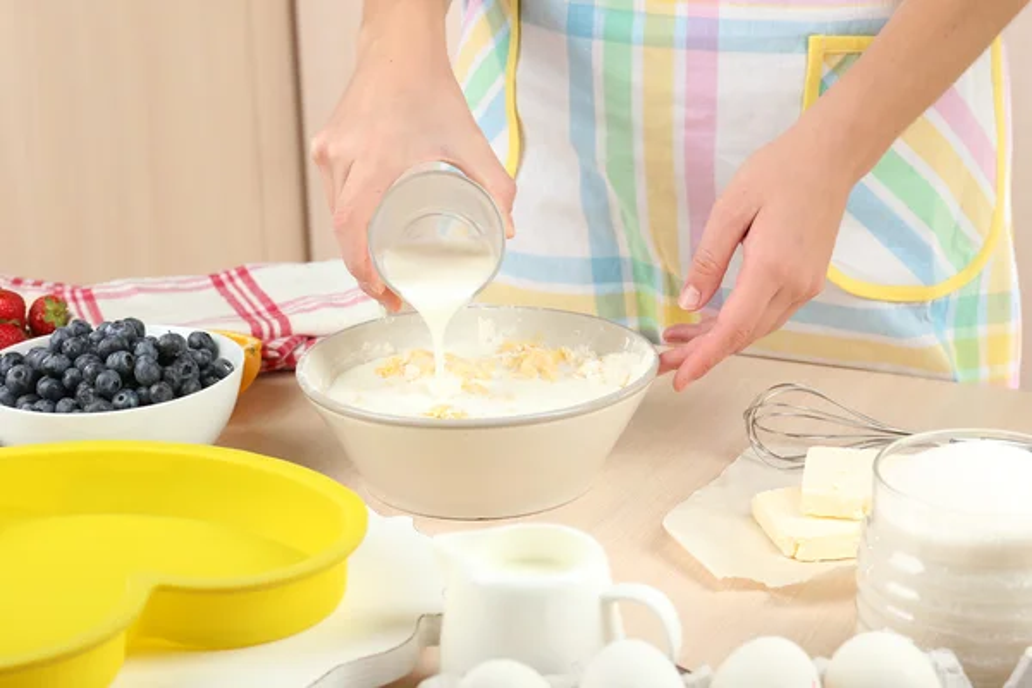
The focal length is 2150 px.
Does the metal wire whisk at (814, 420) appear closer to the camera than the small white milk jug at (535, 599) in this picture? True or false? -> False
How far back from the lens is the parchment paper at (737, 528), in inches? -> 50.5 inches
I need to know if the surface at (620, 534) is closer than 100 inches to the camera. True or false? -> True
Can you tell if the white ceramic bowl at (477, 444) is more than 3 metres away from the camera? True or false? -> False
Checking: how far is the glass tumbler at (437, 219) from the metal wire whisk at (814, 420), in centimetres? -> 29.1 centimetres
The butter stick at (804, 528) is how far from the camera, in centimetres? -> 124.6 centimetres
